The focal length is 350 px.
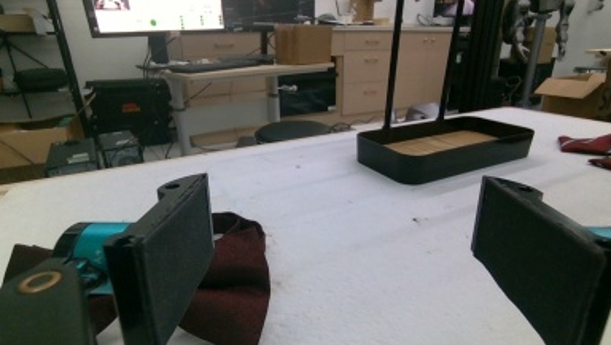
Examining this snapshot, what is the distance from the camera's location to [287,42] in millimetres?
1670

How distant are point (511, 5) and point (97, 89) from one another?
3505 mm

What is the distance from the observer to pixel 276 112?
2.091 m

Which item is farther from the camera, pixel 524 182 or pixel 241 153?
pixel 241 153

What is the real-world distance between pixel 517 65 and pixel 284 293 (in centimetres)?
409.4

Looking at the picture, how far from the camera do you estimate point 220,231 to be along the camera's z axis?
0.249 metres

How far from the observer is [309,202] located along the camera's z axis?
0.300 metres

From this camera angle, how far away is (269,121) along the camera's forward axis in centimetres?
214.0

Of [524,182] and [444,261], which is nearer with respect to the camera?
[444,261]

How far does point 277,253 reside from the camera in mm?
230

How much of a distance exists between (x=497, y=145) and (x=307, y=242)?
0.252 meters

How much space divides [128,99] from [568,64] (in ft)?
14.194

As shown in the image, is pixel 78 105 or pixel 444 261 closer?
pixel 444 261

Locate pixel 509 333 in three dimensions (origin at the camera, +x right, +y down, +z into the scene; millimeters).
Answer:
(99, 78, 164)

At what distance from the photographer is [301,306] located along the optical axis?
18.5 centimetres

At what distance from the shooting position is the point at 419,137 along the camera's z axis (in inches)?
17.42

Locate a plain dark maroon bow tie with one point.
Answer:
(229, 294)

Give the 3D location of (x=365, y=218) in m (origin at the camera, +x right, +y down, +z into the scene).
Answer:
(0.047, 0.037, 0.272)
